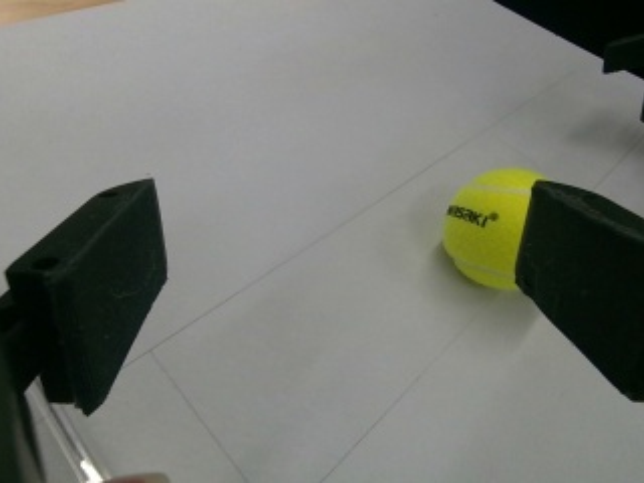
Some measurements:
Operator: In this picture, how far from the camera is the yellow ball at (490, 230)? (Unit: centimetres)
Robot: Its depth is about 22.0 cm.
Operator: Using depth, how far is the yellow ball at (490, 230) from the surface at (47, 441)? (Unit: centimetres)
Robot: My estimate is 21.5 cm.
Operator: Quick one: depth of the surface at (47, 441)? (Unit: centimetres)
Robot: 16.7 cm or so.
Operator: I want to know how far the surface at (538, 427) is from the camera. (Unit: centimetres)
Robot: Around 21.3 cm.
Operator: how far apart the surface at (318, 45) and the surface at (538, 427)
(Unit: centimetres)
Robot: Best guess: 34.6 cm.
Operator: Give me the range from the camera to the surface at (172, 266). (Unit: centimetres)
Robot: The camera is 22.7 cm from the surface at (172, 266).
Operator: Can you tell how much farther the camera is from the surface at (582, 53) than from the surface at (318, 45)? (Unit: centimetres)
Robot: Approximately 10.5 cm.
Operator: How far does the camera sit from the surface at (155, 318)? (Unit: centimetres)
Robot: It's 20.7 cm away.
